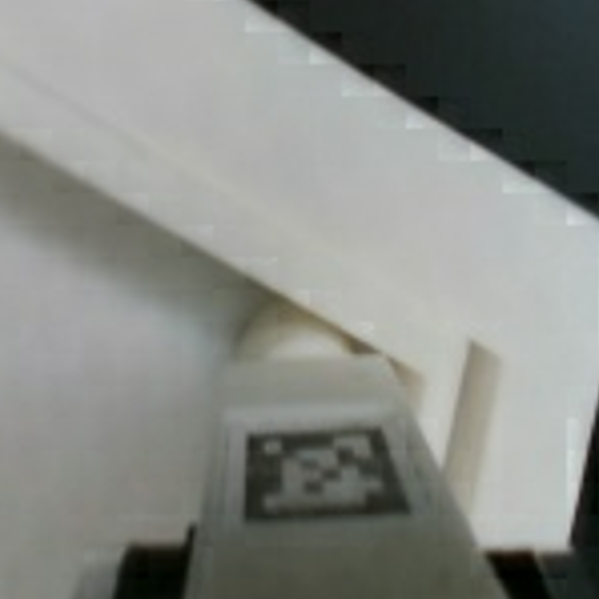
- How far into the scene is the point at (576, 243), counting from the camera (cm)? Just the number.
= 12.4
- How far from the camera would you say the point at (516, 243) is (cm)? Just the number.
= 12.2
- What's the depth to the point at (580, 504) (cm)? Just the number.
= 16.0
